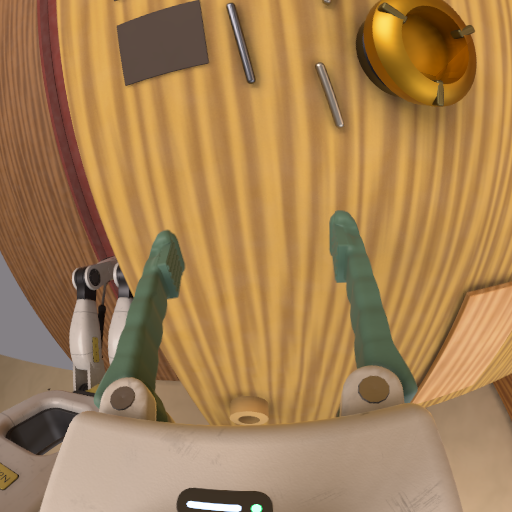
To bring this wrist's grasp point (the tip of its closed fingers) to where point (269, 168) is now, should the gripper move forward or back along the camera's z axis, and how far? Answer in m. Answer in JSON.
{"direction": "forward", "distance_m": 0.143}

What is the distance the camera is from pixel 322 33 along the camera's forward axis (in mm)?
226

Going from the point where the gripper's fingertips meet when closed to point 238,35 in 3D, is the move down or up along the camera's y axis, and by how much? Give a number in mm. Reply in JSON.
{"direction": "up", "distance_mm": 235}

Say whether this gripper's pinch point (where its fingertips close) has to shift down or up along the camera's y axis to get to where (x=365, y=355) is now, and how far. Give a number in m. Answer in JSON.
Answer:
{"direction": "down", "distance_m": 0.042}

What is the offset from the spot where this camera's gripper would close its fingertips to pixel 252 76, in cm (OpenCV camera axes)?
(-0.2, -19.2, 7.4)

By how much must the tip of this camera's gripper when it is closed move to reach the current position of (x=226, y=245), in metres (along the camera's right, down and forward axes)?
(-0.041, -0.006, 0.202)

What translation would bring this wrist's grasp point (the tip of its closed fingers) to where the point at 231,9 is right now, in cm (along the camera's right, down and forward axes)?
(-2.6, -26.5, 2.8)

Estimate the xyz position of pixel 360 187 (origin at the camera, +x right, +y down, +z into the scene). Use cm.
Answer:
(14.0, -9.1, 32.8)

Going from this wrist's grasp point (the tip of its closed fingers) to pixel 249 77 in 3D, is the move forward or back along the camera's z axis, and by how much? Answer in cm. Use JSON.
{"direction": "forward", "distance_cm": 7.5}

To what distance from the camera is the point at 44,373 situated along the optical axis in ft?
6.982

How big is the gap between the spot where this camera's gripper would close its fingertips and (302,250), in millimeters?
216

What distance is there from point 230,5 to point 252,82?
0.103m

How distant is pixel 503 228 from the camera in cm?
34.7

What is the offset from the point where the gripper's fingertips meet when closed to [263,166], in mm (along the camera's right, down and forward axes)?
(11, -102, 142)

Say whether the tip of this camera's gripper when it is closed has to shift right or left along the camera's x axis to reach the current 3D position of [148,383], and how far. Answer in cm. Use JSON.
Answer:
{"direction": "left", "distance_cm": 4.1}

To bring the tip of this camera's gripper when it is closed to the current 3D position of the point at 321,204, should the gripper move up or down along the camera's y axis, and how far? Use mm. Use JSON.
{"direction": "up", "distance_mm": 59}

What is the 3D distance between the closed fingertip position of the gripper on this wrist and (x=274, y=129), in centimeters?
18.5

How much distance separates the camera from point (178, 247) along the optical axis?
0.173 metres
